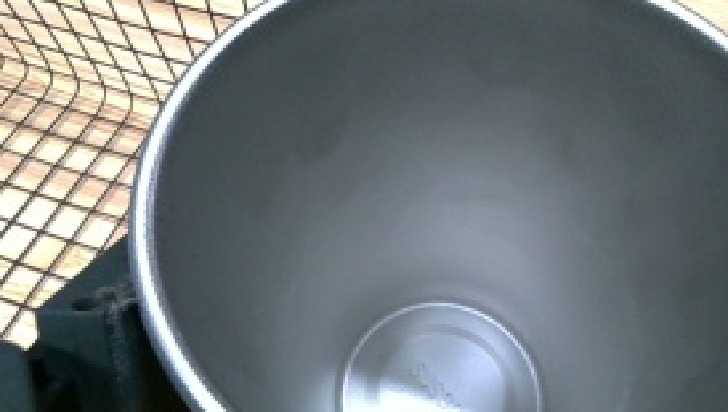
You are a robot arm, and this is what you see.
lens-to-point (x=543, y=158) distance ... 0.12 metres
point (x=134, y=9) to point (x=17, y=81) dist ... 0.06 metres
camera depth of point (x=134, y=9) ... 0.28 metres
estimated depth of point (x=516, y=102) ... 0.11 metres
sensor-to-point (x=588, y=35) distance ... 0.09 metres
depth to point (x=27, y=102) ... 0.25 metres
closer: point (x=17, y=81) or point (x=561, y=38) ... Point (x=561, y=38)
